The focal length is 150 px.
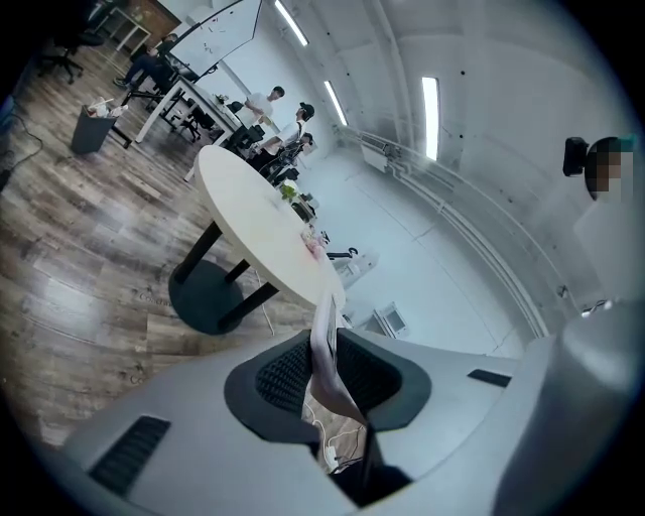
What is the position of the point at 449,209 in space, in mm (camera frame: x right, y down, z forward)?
(2278, -853, 2168)

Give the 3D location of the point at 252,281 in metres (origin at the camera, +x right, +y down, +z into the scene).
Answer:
(-0.681, 0.243, 1.421)

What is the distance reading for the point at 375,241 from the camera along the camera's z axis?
10.484 ft

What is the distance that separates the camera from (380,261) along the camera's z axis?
2991mm

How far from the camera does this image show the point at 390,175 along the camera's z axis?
367.2 centimetres

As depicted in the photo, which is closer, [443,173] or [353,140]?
[443,173]

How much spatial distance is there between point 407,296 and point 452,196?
7.352ft

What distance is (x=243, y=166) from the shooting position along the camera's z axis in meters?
0.688

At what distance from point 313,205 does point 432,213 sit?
3021 mm

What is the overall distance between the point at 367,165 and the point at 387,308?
411.7 cm

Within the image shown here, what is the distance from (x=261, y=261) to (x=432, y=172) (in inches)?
147.60

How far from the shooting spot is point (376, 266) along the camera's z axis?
9.801ft

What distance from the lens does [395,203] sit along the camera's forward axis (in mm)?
3327

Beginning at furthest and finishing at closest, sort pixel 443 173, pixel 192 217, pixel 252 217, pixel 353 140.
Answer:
pixel 353 140
pixel 443 173
pixel 192 217
pixel 252 217

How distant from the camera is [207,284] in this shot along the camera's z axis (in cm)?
92.9

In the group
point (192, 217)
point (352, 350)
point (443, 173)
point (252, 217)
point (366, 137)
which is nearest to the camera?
point (352, 350)

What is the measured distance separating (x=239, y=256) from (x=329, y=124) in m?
5.273

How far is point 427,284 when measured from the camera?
2.463 metres

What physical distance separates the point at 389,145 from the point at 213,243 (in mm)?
3958

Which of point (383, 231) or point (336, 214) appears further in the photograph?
point (336, 214)

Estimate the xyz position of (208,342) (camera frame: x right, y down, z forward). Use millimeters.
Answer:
(-654, 492, 693)

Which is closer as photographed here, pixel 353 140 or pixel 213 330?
pixel 213 330

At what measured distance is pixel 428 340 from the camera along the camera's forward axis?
2117mm
